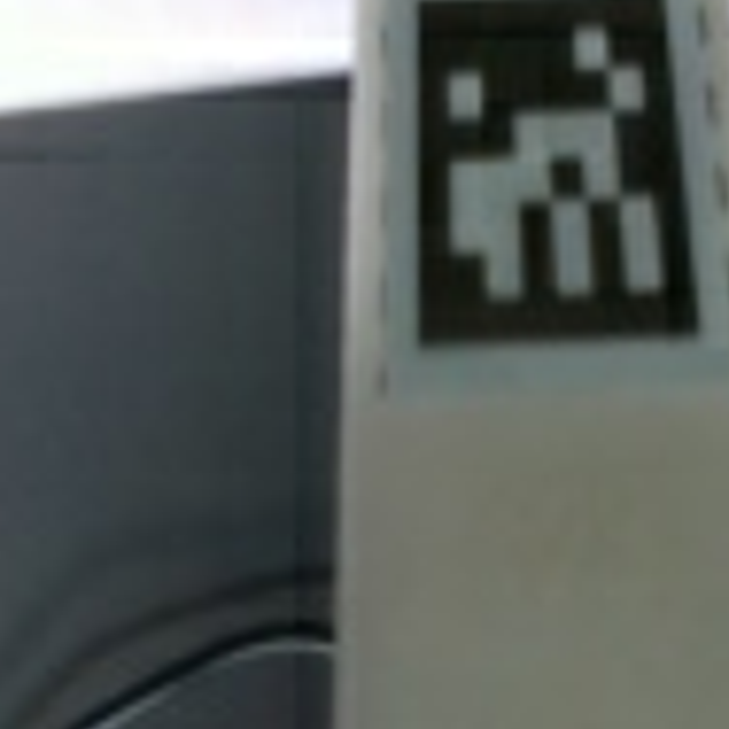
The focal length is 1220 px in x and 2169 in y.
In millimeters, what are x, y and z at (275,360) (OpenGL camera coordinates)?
(-19, 1, -260)

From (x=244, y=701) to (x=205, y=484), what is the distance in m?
0.048

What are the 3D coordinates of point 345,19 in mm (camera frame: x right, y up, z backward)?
(-3, 28, -179)

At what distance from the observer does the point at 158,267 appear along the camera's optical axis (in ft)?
0.822

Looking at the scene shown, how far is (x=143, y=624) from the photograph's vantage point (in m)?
0.303

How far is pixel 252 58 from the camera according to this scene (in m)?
0.183

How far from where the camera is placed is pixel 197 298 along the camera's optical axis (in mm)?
254

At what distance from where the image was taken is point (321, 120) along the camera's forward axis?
231mm

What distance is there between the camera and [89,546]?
291mm

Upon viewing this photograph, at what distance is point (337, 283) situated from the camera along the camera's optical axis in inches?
9.82

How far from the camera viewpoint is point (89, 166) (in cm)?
24.0

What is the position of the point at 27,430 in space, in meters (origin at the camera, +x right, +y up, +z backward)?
(-0.072, -0.008, -0.275)

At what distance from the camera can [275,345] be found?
0.846 feet
